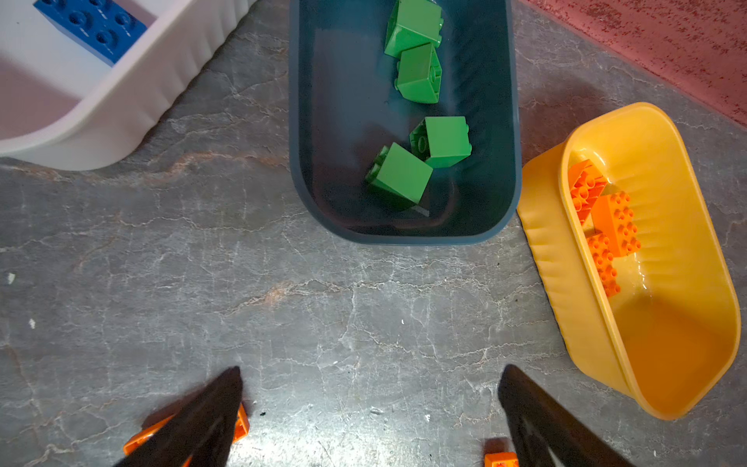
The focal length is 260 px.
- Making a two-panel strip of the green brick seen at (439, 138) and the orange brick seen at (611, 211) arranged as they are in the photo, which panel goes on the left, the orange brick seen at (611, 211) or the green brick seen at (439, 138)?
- The green brick.
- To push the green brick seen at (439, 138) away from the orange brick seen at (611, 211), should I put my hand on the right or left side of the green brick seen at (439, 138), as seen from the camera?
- Right.
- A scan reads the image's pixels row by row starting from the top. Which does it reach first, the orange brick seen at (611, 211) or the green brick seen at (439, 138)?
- The green brick.
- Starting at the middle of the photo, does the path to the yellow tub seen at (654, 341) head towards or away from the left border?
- Away from.
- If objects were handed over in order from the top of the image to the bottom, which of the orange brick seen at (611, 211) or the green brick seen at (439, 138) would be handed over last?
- The orange brick.
